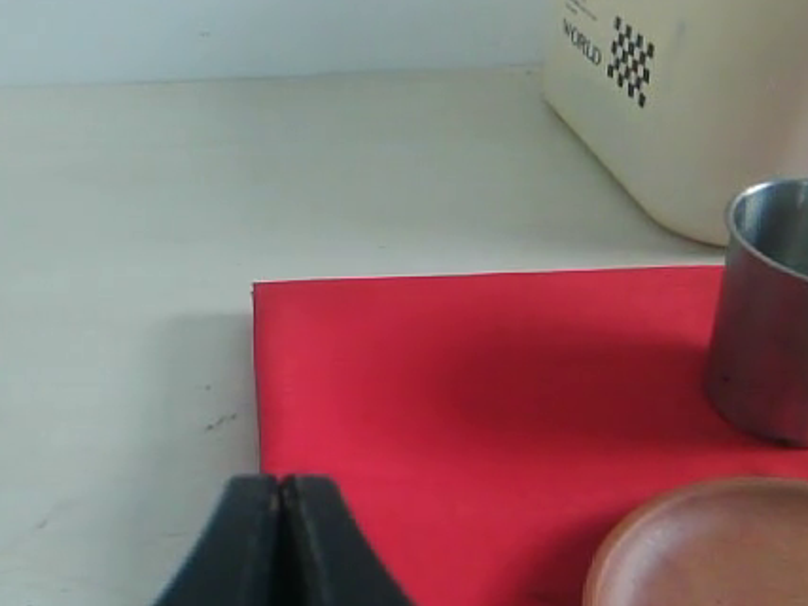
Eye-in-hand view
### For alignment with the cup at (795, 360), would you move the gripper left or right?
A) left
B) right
B

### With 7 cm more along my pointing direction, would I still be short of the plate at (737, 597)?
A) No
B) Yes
B

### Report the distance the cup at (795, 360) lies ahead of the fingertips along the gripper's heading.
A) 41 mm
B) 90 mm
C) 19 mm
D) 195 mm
D

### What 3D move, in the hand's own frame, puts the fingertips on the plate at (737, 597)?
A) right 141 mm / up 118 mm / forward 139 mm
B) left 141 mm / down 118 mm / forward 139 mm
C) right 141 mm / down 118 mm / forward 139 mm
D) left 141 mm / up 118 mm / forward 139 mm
C

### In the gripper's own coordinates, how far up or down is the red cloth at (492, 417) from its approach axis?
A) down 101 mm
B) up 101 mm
A

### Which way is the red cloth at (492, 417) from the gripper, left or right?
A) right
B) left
A

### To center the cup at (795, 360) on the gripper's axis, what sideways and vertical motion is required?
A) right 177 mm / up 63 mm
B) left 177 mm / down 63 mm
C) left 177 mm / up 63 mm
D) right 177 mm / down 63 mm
D

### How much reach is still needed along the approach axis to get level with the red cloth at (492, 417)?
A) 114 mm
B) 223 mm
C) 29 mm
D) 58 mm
B

